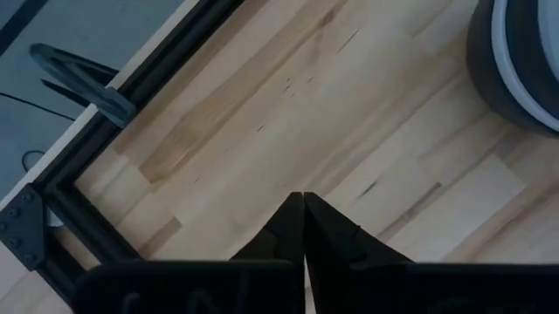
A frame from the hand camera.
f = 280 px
How much lateral travel brings the tool tip in line with the dark bowl near (491, 74)? Report lengths in inches. Answer in JSON. Positive means right.
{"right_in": 4.8}
How far must the jaws travel forward to reach the level of the dark bowl near (491, 74)? Report lengths in inches. Answer in JSON.
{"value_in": 3.5}
left or right of the gripper, the white bowl near (524, 44)? Answer in JSON.
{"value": "right"}
Would you say the end effector should go up or down, in its camera view, to point directly at the dark bowl near (491, 74)? Answer in JSON.
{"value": "up"}
